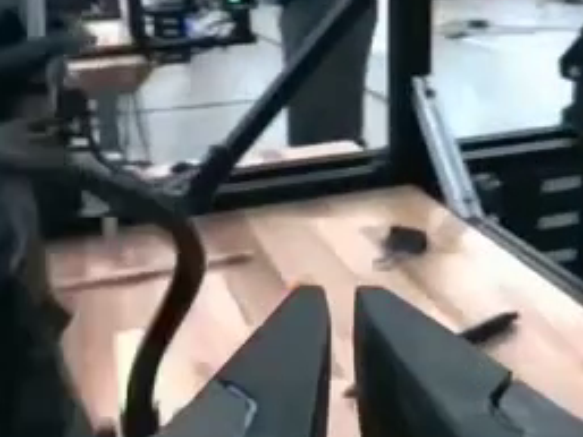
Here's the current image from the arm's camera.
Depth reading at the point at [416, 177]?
75.5 cm

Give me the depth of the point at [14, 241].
14.5 cm

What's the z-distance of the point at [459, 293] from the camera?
54.5 cm

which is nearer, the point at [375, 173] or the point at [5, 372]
the point at [5, 372]

